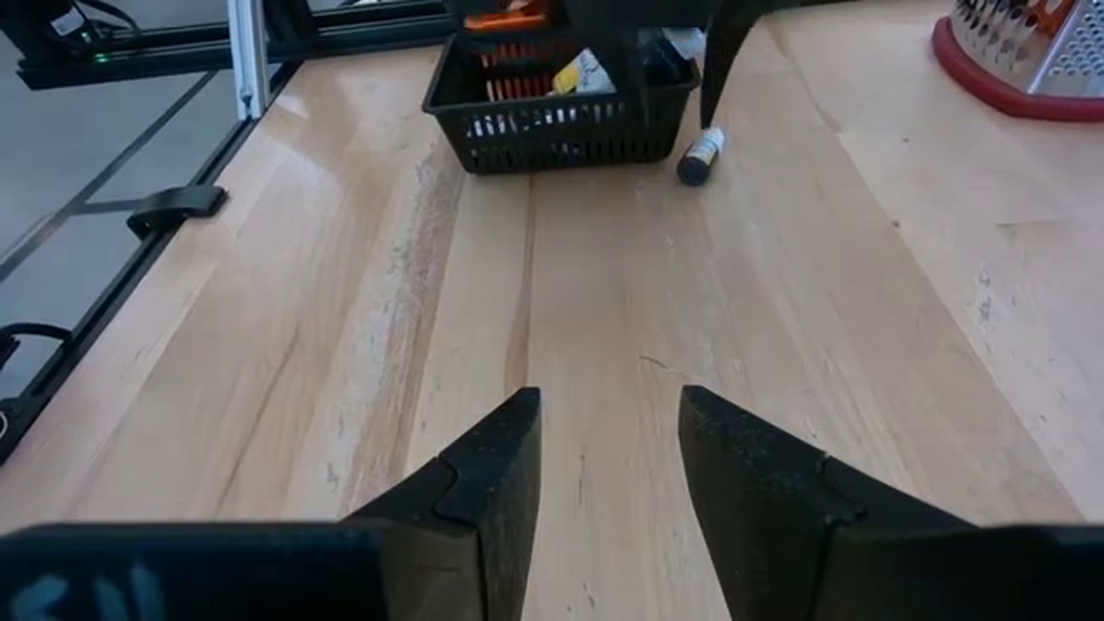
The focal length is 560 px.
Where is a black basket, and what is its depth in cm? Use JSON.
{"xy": [520, 130], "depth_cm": 32.4}
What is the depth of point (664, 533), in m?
0.196
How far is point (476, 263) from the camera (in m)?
0.307
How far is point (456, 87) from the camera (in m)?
0.357
